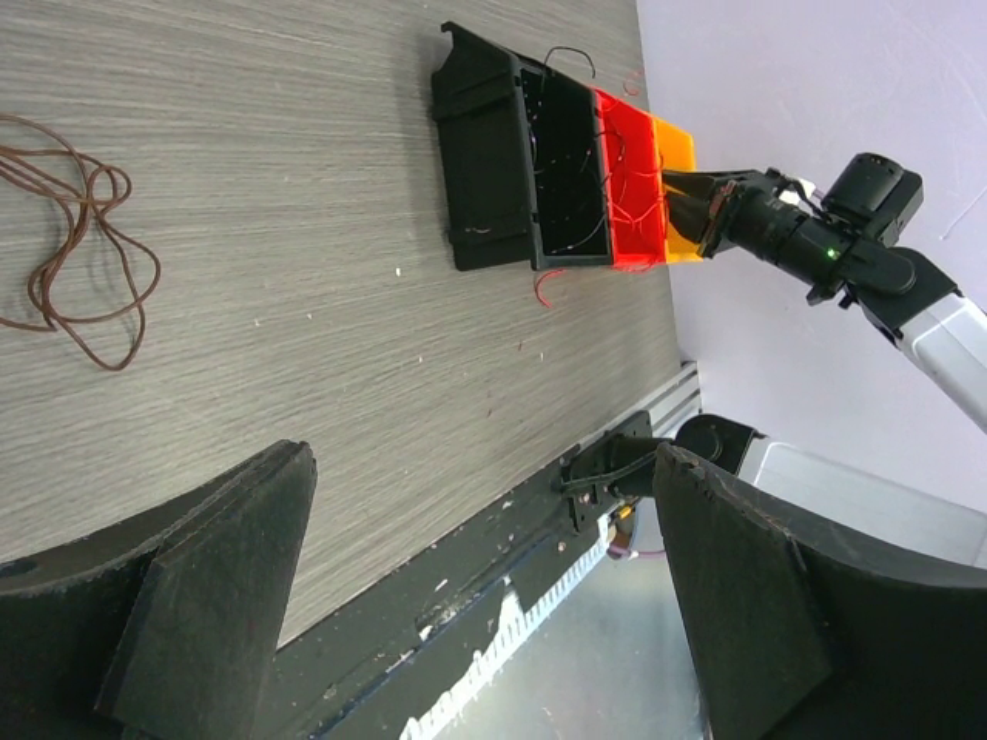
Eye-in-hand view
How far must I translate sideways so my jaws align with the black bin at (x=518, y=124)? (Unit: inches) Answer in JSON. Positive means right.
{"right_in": 0.8}
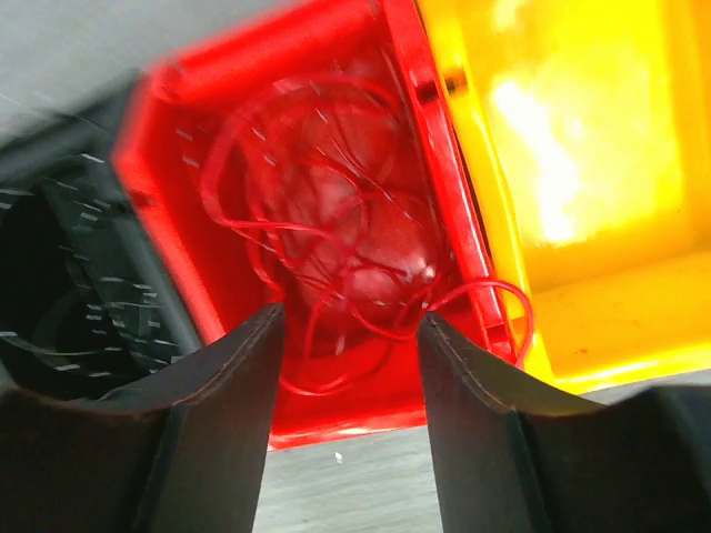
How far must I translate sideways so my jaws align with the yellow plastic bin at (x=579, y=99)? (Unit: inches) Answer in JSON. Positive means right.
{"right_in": 4.1}
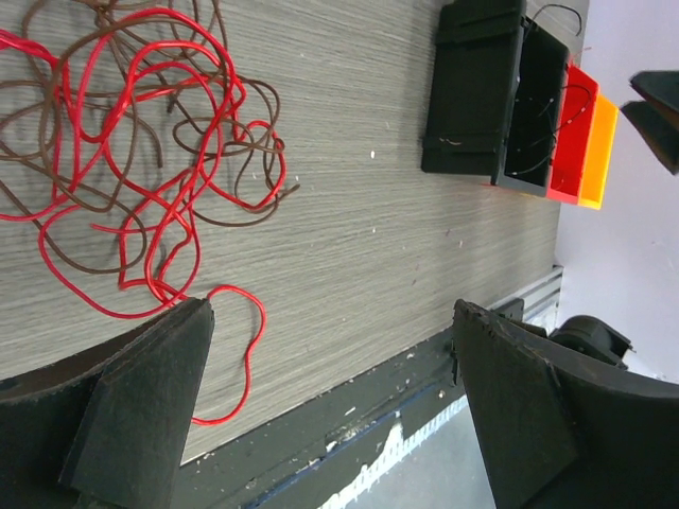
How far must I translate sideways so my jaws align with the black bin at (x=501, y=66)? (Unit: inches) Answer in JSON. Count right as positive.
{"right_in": 5.2}
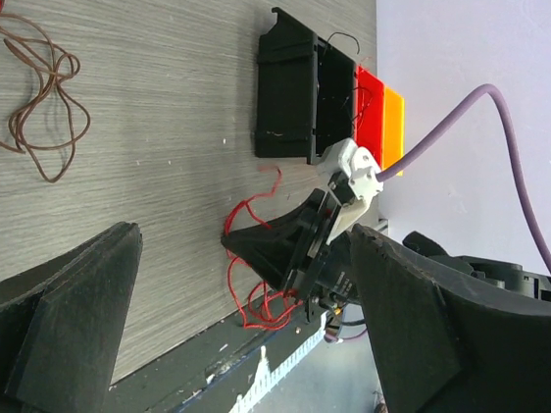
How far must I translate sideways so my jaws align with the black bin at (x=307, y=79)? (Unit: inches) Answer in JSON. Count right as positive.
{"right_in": 2.5}
